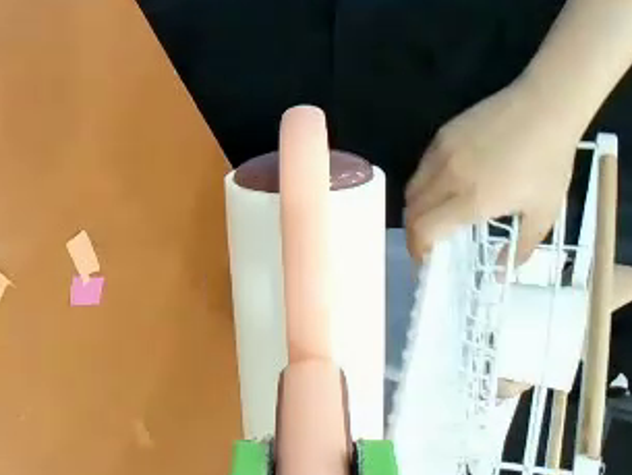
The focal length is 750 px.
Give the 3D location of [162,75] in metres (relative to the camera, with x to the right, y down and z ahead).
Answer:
(-0.108, -0.115, 0.519)

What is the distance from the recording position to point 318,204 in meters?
0.164

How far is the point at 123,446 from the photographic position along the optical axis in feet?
1.781

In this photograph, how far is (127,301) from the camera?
0.527m

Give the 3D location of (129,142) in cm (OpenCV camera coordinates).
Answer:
(-12.7, -6.6, 50.1)

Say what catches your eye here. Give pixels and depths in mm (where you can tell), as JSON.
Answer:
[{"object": "rack", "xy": [483, 378]}, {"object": "scraps", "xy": [81, 254], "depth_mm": 478}, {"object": "roller", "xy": [307, 264], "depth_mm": 161}]

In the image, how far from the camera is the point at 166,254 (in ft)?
1.831

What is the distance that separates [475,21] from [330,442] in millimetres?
487

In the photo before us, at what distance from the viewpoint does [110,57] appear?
47.0cm

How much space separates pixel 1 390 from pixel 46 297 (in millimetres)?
66

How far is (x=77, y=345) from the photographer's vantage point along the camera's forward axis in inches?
19.21

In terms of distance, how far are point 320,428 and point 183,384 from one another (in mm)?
480

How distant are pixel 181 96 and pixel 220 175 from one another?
84 mm

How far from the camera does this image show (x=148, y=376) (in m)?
0.558

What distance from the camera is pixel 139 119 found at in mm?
506
